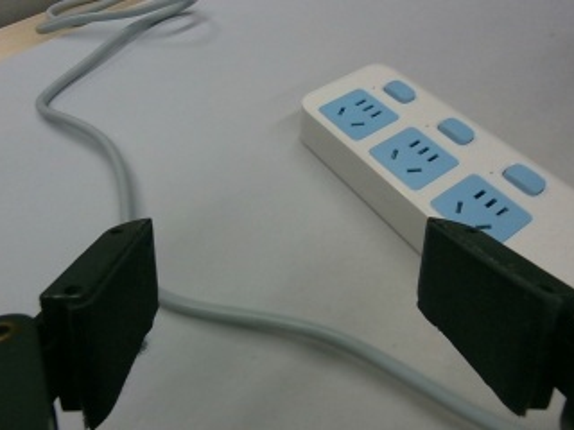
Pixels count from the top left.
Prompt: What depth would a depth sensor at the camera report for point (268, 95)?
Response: 282 mm

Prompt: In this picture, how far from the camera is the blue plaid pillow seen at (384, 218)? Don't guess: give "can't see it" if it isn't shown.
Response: can't see it

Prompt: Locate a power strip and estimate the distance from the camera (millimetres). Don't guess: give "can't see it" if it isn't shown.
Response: (452, 169), 206 mm

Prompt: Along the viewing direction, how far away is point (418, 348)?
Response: 182 mm

